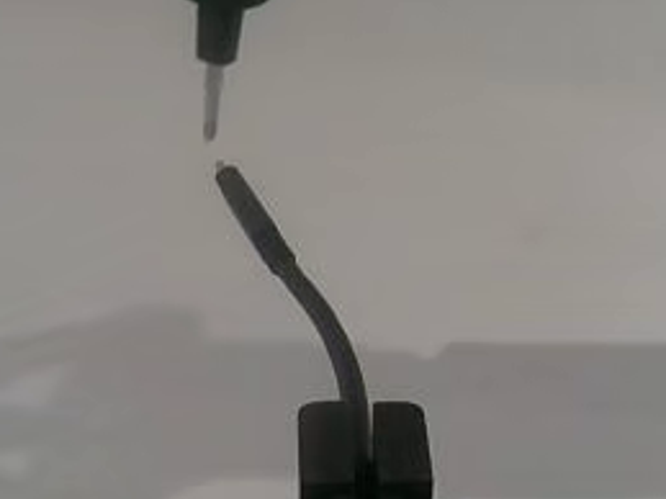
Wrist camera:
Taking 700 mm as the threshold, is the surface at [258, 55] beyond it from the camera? Nope.
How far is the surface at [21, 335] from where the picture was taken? About 358 mm from the camera.
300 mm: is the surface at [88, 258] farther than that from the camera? Yep.
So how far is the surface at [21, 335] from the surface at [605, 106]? It comes to 288 mm.
